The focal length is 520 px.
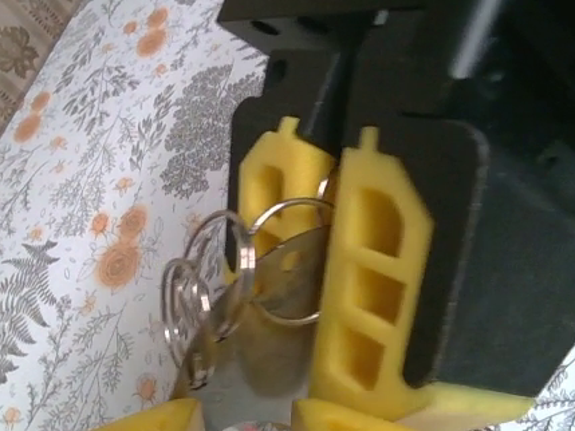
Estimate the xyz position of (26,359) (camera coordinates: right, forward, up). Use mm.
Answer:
(-230, 434, -127)

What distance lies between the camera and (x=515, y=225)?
0.08 m

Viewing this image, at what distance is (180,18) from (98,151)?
18.8 centimetres

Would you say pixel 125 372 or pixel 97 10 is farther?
pixel 97 10

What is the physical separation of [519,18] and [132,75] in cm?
56.2

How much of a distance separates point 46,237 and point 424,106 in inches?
19.64

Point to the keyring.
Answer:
(207,277)

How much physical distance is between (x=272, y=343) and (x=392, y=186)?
43 mm

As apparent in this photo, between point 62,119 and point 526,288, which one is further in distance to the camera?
point 62,119

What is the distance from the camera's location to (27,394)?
41.5 centimetres

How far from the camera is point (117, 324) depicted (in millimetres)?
420

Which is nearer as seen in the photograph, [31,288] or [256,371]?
[256,371]

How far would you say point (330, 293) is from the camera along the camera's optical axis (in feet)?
0.30

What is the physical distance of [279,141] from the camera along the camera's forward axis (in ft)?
0.32

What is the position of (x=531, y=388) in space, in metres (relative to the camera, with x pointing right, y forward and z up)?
(0.043, 0.095, -0.031)

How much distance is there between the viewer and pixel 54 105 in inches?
23.85

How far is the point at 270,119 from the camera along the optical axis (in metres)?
0.10

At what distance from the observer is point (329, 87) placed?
0.09 metres
